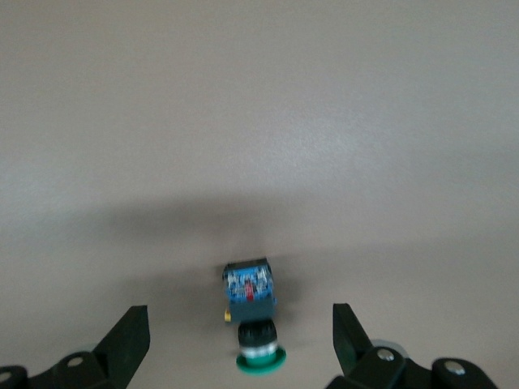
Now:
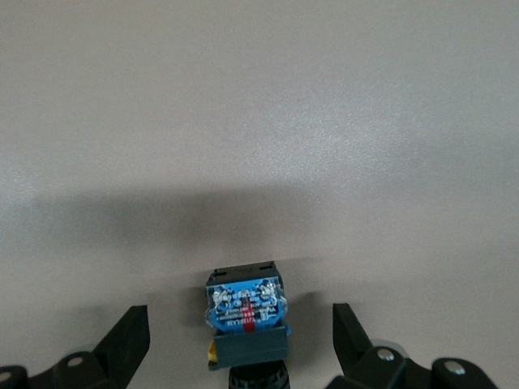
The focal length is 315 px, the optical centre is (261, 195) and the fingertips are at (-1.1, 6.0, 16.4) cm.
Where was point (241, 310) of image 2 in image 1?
[245, 288]
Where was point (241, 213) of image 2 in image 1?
[241, 216]
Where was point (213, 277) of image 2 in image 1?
[227, 266]
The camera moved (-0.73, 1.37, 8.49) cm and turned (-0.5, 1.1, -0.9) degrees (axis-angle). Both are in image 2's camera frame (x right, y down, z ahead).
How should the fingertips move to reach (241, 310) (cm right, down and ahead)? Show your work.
Match in image 1: (245, 288)
Lens distortion: small
With the camera's turn undone = (245, 288) rotated by (0.5, -1.1, 0.9) degrees = (238, 285)
Shift in y = 285 − 310 = -25 px
Pixels from centre = 285 − 195 = 90 px
Depth = (focal length × move down − pixels from centre × move ahead) ÷ shift = (315 × 1.37 − 90 × 8.49) ÷ (-25) = (431.55 − 764.1) ÷ (-25) = -332.55 ÷ (-25) = 13.3 cm
Right of the camera = (x − centre x) × depth ÷ focal length = (241 − 261) × 13.3 ÷ 315 = -0.8 cm
Down from the camera = (y − centre y) × depth ÷ focal length = (310 − 195) × 13.3 ÷ 315 = 4.9 cm
From the fingertips = (right, down, depth) − fingertips = (-0.8, 4.9, 13.3) − (-1.1, 6.0, 16.4) = (0.3, -1.1, -3.1) cm
Is that point where the fingertips would close? maybe
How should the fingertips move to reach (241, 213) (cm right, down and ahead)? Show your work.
Match in image 1: (241, 216)
Lens distortion: small
With the camera's turn undone = (241, 216) rotated by (0.5, -1.1, 0.9) degrees = (235, 213)
Shift in x = 235 − 241 = -6 px, too small to triangulate
Estimated depth ≈ 15.6 cm
Right of the camera = (x − centre x) × depth ÷ focal length = (241 − 261) × 15.6 ÷ 315 = -1.0 cm
Down from the camera = (y − centre y) × depth ÷ focal length = (213 − 195) × 15.6 ÷ 315 = 0.9 cm
From the fingertips = (right, down, depth) − fingertips = (-1.0, 0.9, 15.6) − (-1.1, 6.0, 16.4) = (0.1, -5.1, -0.8) cm
Is that point where the fingertips would close? no
